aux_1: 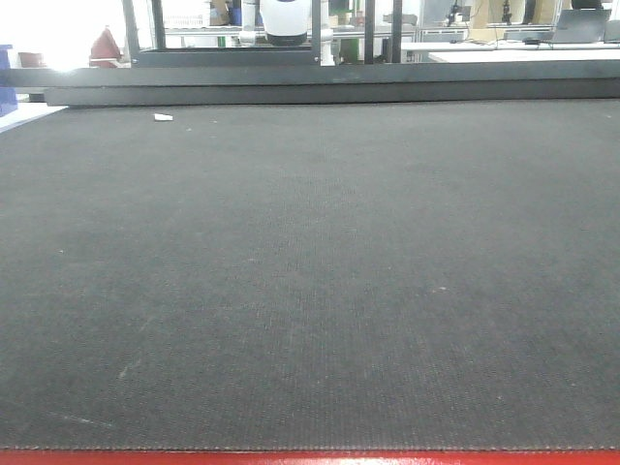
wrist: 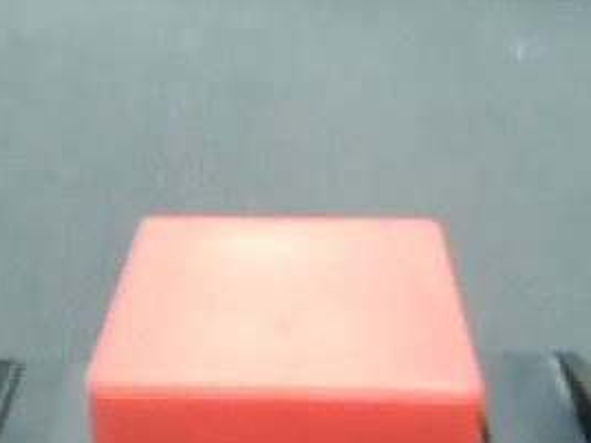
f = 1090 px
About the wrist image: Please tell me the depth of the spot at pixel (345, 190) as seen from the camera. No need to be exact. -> It's about 0.61 meters away.
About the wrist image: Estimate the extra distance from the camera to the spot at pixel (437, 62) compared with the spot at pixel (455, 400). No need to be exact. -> About 0.69 meters.
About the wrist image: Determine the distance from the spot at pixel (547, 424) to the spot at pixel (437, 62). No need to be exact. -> 0.69 meters
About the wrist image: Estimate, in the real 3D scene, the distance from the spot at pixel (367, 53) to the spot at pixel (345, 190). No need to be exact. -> roughly 0.20 meters
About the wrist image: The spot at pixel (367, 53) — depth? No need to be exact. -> Roughly 0.78 meters.
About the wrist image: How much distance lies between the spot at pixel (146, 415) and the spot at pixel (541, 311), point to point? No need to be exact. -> It comes to 0.46 meters.
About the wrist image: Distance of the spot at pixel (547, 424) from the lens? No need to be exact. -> Depth: 0.10 meters.
